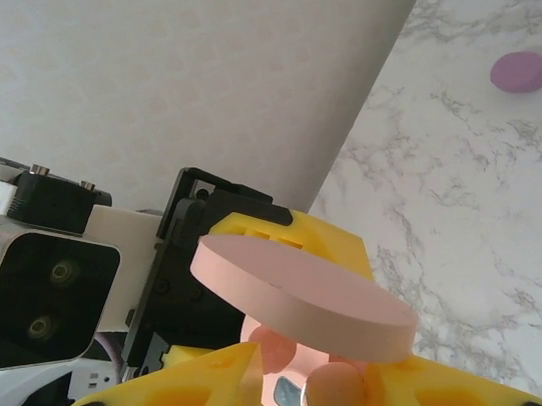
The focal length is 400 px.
- Which horizontal direction does the peach earbud seen at (334, 392) take toward the purple disc seen at (520, 72) in this image, right or left?
- right
- Would getting the purple disc seen at (520, 72) to the peach earbud seen at (334, 392) involve moving it closer to the camera or farther from the camera?
- closer
- Against the purple disc seen at (520, 72), is the peach earbud seen at (334, 392) down or up in the picture?
- down
